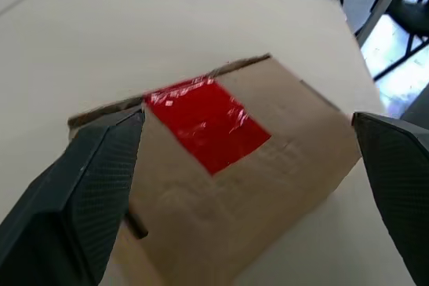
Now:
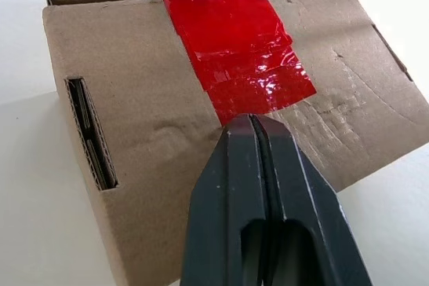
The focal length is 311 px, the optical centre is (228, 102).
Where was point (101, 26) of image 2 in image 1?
hidden
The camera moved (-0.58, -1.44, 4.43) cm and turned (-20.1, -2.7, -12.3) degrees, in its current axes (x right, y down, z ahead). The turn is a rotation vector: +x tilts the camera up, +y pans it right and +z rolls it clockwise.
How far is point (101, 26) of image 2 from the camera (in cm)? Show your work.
In image 1: hidden, so can't triangulate
Depth ≈ 10.4 cm
